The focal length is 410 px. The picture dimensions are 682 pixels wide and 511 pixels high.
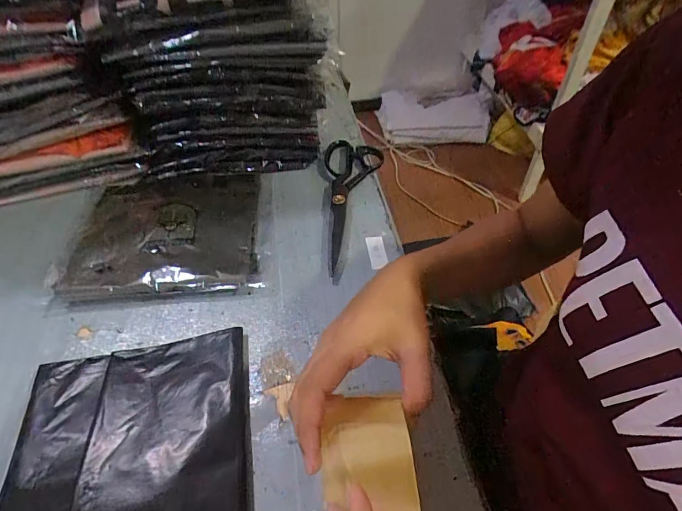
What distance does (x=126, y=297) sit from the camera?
443 millimetres

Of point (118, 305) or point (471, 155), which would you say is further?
point (471, 155)

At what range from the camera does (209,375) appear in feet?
1.232

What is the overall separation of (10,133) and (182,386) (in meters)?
0.404

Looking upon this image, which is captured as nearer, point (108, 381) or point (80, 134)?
point (108, 381)

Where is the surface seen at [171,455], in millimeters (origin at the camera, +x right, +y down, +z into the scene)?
(-136, 161, 326)

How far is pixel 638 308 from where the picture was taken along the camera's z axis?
0.205 metres

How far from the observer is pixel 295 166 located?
596 millimetres

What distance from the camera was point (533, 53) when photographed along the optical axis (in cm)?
118.9

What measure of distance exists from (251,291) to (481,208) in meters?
1.218

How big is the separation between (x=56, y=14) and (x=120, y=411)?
0.418 metres

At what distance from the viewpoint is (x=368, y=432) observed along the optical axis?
0.783 ft

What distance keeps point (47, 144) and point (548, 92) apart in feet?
4.145

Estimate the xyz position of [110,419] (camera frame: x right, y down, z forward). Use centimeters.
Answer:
(-19.8, 14.1, 35.0)

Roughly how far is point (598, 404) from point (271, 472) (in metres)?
0.244

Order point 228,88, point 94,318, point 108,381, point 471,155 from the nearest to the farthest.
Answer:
point 108,381
point 94,318
point 228,88
point 471,155

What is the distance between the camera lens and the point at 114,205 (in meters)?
0.545

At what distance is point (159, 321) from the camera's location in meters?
0.431

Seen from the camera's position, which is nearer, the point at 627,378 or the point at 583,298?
the point at 627,378

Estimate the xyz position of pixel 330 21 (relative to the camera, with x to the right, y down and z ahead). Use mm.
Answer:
(-13, -291, 507)

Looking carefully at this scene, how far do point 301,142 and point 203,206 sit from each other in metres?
0.168

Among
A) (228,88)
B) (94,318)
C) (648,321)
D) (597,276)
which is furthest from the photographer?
(228,88)

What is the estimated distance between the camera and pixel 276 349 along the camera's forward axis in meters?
0.406
